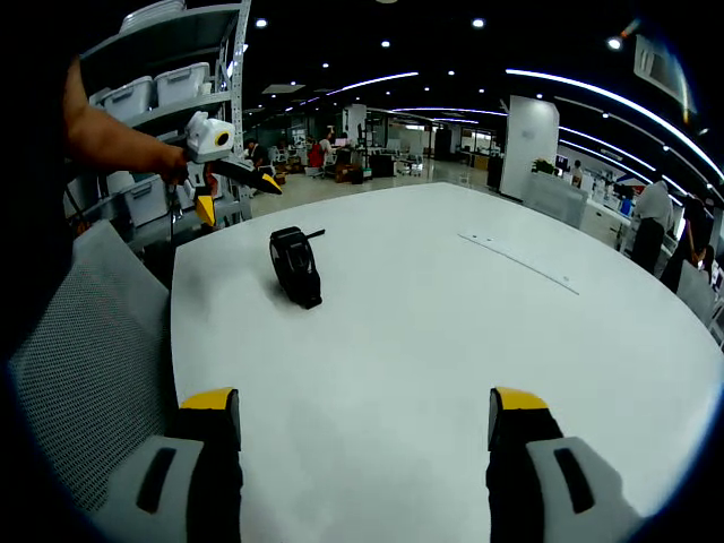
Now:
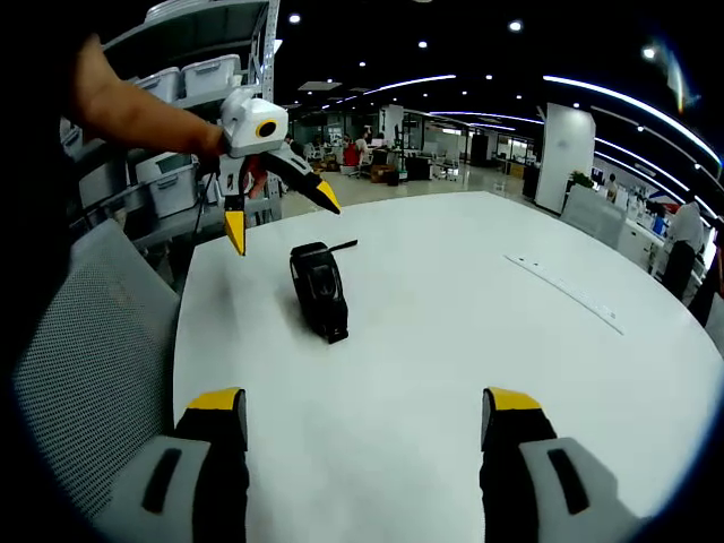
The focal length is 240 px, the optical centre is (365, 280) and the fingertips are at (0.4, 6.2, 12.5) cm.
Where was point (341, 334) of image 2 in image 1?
[316, 299]
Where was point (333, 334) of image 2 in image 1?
[309, 300]
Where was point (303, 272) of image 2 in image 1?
[282, 250]
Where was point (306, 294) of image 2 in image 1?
[284, 270]
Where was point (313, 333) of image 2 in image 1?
[292, 302]
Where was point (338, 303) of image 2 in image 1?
[312, 274]
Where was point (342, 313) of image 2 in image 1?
[316, 282]
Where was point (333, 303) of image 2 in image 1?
[307, 274]
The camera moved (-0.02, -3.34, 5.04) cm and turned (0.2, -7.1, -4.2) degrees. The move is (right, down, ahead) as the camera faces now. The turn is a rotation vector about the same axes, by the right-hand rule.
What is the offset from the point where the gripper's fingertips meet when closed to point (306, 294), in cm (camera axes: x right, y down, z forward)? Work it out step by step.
In image 1: (284, 270)
Lens distortion: too large to triangulate
Depth ≈ 25.2 cm
Right of the camera ≈ -6.4 cm
Down from the camera ≈ 1.6 cm
From the fingertips = (right, down, depth) - fingertips = (-6.4, 1.6, 25.2) - (0.4, 6.2, 12.5) = (-6.8, -4.6, 12.7) cm
Between the fingers? no
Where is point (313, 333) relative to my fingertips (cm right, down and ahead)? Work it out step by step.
In image 1: (292, 302)
Lens distortion: small
Corrected for the turn = (292, 302) rotated by (-0.2, 7.1, 4.2) degrees = (322, 298)
Disparity in y = 298 - 333 = -35 px
Pixels from centre = 298 - 280 = 18 px
Depth = (focal length × move down - pixels from centre × move ahead) / disparity = (240 × (-3.34) - 18 × 5.04) / (-35) = (-801.6 - 90.72) / (-35) = -892.32 / (-35) = 25.5 cm
Right of the camera ≈ -5.7 cm
Down from the camera ≈ 5.8 cm
From the fingertips = (right, down, depth) - fingertips = (-5.7, 5.8, 25.5) - (0.4, 6.2, 12.5) = (-6.1, -0.4, 13.0) cm
Between the fingers? no
